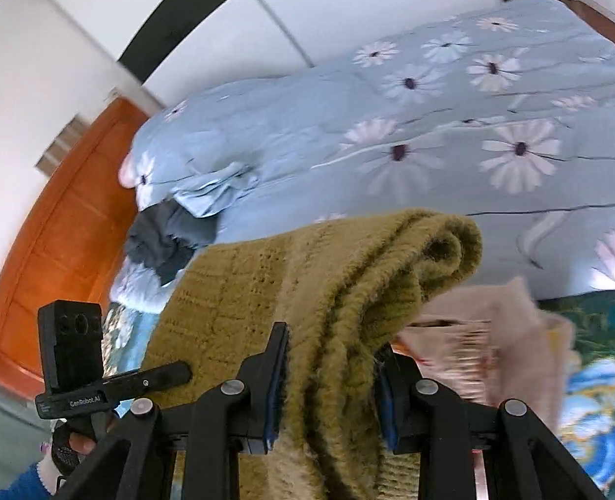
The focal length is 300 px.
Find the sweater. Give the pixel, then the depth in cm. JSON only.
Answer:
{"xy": [336, 289], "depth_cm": 9.9}

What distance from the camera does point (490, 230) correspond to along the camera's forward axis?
339 millimetres

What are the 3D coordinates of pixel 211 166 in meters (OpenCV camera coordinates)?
(-0.378, -0.327, 1.120)

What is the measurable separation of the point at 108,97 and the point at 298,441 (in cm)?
224.6

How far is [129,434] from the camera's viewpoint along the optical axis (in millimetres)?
57

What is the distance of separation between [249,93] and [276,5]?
1.428ft

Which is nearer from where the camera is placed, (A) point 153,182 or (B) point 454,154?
(B) point 454,154

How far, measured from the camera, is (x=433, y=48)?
2.254ft

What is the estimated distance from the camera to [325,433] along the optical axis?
0.260 feet

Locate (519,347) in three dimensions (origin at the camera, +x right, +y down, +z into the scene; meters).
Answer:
(0.178, 0.083, 0.201)

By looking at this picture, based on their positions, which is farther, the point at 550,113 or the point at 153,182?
the point at 153,182

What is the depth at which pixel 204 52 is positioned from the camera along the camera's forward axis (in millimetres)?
1243

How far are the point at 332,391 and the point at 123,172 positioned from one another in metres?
1.55

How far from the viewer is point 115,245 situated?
1374 mm

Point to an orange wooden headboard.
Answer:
[57,220]

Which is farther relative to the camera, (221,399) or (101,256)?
(101,256)

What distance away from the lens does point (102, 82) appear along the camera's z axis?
4.832ft

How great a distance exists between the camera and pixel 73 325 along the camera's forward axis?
0.20 meters

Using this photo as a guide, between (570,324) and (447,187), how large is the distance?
0.920 ft
